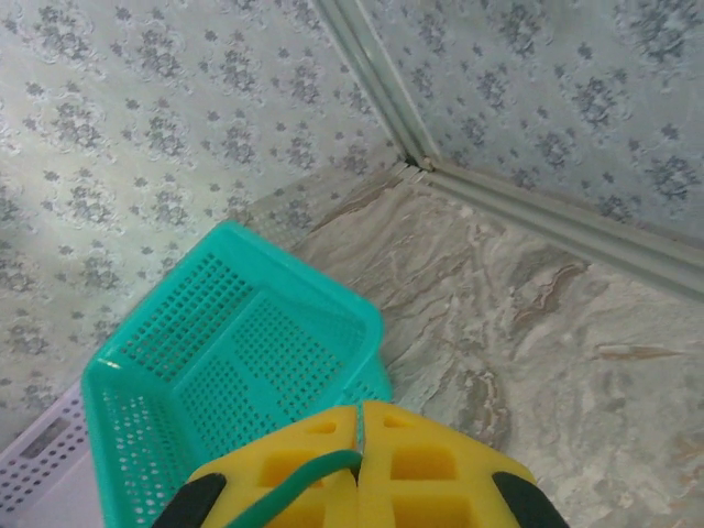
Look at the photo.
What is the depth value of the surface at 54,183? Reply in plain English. The scene depth at the surface at 54,183 is 462 mm.
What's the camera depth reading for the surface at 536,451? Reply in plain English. The surface at 536,451 sits 303 mm from the camera.
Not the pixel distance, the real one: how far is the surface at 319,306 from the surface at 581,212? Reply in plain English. From the surface at 319,306 to the surface at 581,212 it is 272 mm.
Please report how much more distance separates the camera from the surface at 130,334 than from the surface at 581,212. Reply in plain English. Relative to the camera, the surface at 130,334 is deeper than the surface at 581,212 by 106 mm.
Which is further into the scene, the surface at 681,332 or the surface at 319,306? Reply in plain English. Of the surface at 681,332 and the surface at 319,306, the one with the larger depth is the surface at 319,306.
